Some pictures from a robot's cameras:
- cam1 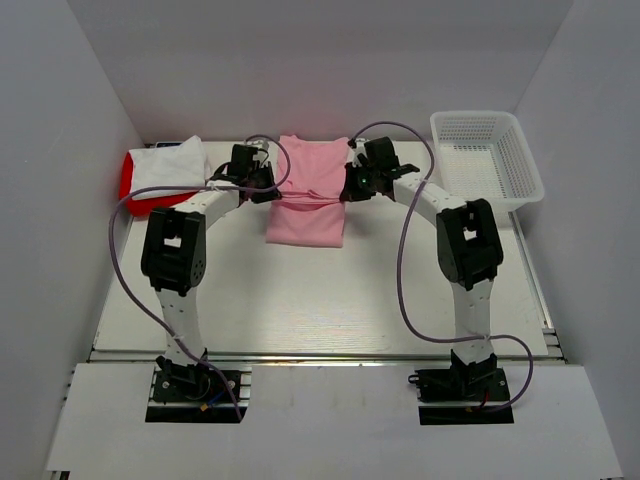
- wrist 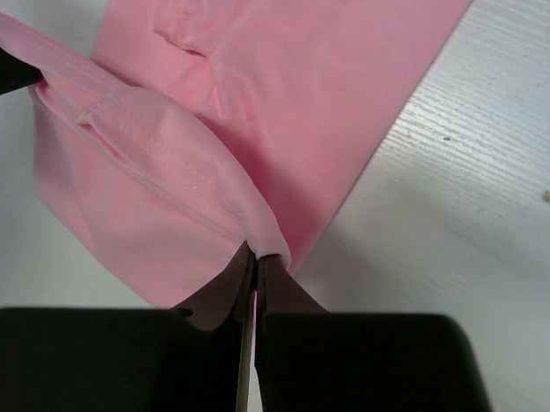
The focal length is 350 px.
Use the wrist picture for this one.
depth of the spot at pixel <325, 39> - 19.5 centimetres.
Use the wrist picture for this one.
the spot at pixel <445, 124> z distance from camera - 17.8 centimetres.
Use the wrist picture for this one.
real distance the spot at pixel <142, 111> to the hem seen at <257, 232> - 8.4 centimetres.
